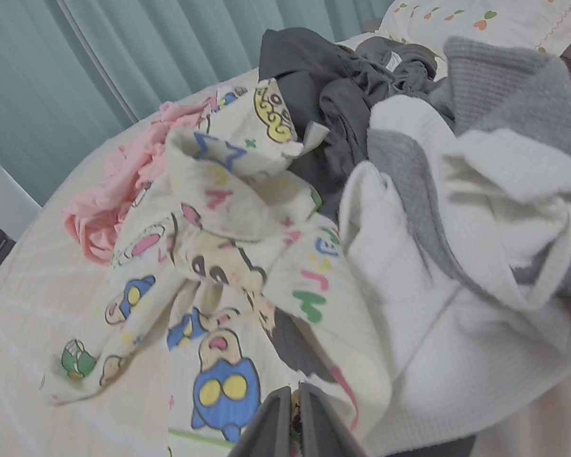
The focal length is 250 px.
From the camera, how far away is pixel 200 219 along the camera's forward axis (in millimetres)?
101

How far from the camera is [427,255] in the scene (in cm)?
10.7

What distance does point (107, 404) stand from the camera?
0.14 meters

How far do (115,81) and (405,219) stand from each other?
1691 mm

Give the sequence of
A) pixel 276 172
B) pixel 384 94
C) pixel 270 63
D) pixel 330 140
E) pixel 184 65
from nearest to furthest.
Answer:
pixel 276 172 < pixel 330 140 < pixel 384 94 < pixel 270 63 < pixel 184 65

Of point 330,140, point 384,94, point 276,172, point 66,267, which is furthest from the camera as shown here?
point 66,267

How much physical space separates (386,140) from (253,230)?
0.293 feet

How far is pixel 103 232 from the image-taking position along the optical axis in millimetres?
254

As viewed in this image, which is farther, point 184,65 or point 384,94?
point 184,65

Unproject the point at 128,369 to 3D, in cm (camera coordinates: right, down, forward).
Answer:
(-12.4, 10.6, 15.2)

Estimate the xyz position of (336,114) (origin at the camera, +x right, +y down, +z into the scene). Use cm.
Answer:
(4.0, -9.2, 18.9)

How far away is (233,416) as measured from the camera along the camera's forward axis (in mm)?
91

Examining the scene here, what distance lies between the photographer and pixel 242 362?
0.349 feet

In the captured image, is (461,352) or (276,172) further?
(276,172)

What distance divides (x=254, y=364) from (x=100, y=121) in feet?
6.04

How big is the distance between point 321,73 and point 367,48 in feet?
0.43

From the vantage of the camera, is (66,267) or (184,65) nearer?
(66,267)

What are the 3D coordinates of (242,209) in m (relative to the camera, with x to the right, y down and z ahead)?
(-0.018, -0.008, 0.105)

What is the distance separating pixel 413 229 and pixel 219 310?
0.12 meters

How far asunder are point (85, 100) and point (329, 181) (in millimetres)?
1809

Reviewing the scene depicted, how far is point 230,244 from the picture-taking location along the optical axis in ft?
0.34

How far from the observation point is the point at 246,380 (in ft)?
0.33

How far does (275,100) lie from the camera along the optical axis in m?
0.15
